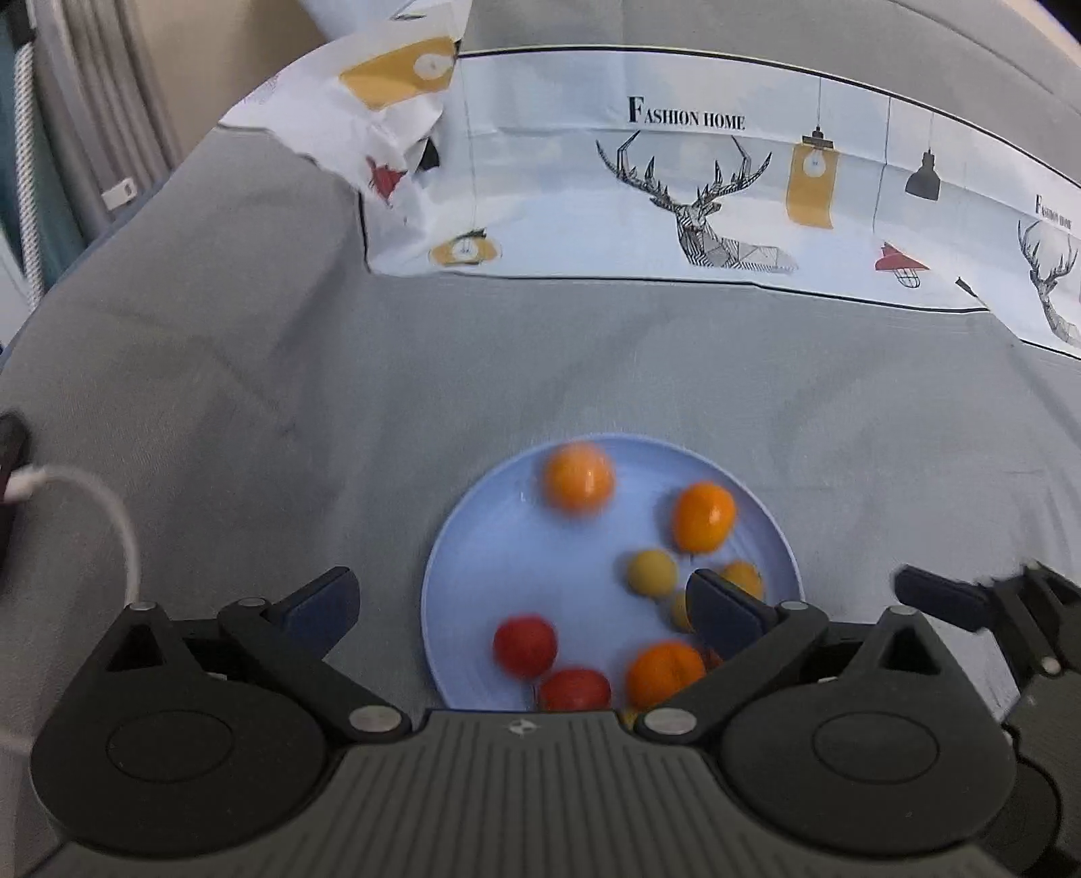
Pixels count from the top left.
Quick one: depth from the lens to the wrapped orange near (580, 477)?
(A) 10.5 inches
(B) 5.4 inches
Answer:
A
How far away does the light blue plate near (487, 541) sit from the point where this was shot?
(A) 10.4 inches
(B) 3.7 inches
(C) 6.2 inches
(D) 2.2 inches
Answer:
A
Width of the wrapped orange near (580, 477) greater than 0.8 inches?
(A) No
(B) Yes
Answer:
B
